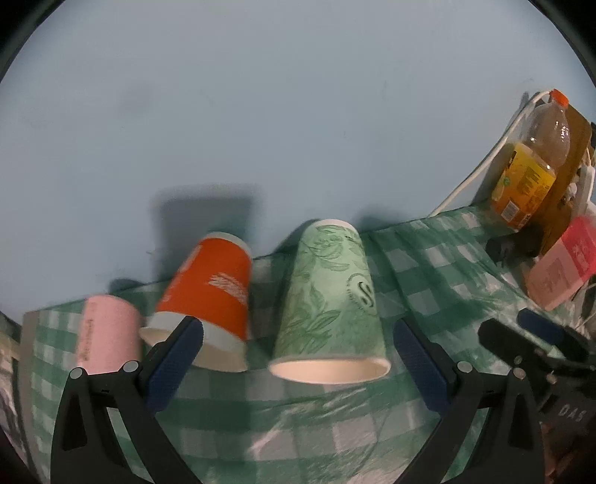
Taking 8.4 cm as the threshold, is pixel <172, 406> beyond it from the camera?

yes

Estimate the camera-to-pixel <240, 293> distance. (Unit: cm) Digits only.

17.3

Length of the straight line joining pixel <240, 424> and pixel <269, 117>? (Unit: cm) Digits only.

24.0

